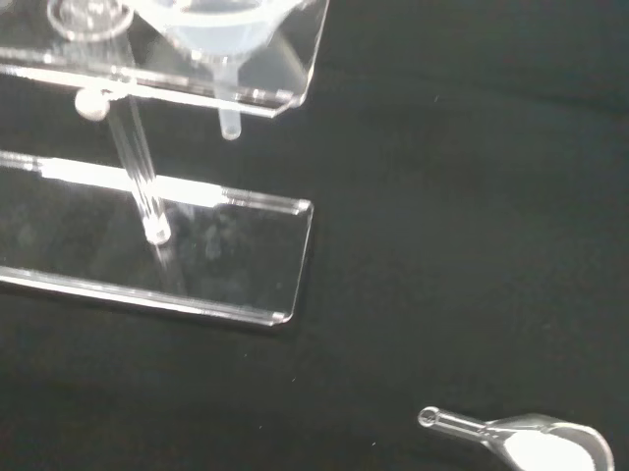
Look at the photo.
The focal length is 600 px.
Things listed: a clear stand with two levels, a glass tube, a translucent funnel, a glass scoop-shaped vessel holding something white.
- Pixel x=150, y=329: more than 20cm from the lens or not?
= yes
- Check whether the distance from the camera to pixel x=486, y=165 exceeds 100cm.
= no
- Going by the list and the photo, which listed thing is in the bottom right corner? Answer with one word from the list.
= Vessel
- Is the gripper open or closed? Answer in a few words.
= Can't tell; no gripper visible.
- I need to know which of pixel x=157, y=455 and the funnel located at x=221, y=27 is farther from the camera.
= pixel x=157, y=455
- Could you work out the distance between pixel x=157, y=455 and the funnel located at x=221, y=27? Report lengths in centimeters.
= 23.3
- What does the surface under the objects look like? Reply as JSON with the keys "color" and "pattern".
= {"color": "black", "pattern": "plain"}
